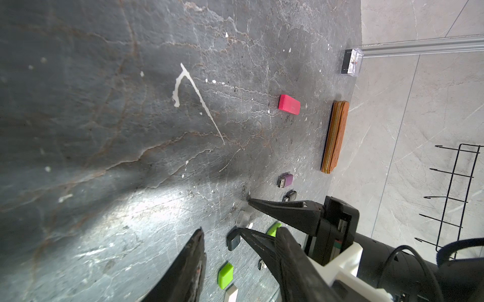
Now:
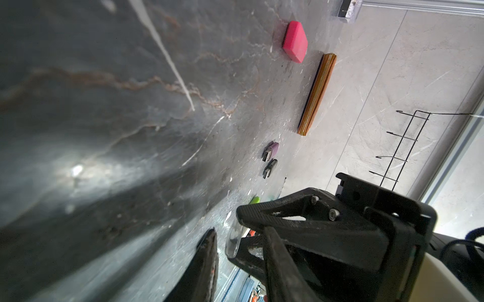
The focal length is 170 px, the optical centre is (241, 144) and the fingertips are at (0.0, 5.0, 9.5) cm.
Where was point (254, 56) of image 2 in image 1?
[256, 117]
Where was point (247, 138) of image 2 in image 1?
[259, 165]
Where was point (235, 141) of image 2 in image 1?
[249, 165]
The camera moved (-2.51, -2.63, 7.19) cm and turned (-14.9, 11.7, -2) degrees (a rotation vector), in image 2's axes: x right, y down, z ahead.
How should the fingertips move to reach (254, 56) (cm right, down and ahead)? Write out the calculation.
Match in image 1: (256, 117)
Lens distortion: small
With the camera's turn undone = (256, 117) rotated by (14.9, -11.7, 2) degrees = (223, 68)
Disparity in x = 223 − 254 = -31 px
Pixels from centre = 223 − 241 = -18 px
Depth = (focal length × move right − pixels from centre × move ahead) ÷ disparity = (170 × (-2.51) − (-18) × 7.19) ÷ (-31) = (-426.7 − (-129.42)) ÷ (-31) = -297.28 ÷ (-31) = 9.6 cm
Right of the camera ≈ 0.8 cm
Down from the camera ≈ -4.7 cm
From the fingertips = (right, down, depth) − fingertips = (0.8, -4.7, 9.6) − (0.0, 5.0, 9.5) = (0.8, -9.7, 0.1) cm
Is that point where the fingertips would close? no
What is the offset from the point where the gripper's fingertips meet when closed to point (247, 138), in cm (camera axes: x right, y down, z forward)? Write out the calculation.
Match in image 1: (259, 165)
Lens distortion: small
With the camera's turn undone = (259, 165) rotated by (14.9, -11.7, 2) degrees = (224, 120)
Disparity in x = 224 − 247 = -23 px
Pixels from centre = 224 − 241 = -17 px
Depth = (focal length × move right − pixels from centre × move ahead) ÷ disparity = (170 × (-2.51) − (-17) × 7.19) ÷ (-23) = (-426.7 − (-122.23)) ÷ (-23) = -304.47 ÷ (-23) = 13.2 cm
Right of the camera = (x − centre x) × depth ÷ focal length = (247 − 241) × 13.2 ÷ 170 = 0.5 cm
Down from the camera = (y − centre y) × depth ÷ focal length = (138 − 144) × 13.2 ÷ 170 = -0.5 cm
From the fingertips = (right, down, depth) − fingertips = (0.5, -0.5, 13.2) − (0.0, 5.0, 9.5) = (0.5, -5.5, 3.7) cm
Is that point where the fingertips would close? no
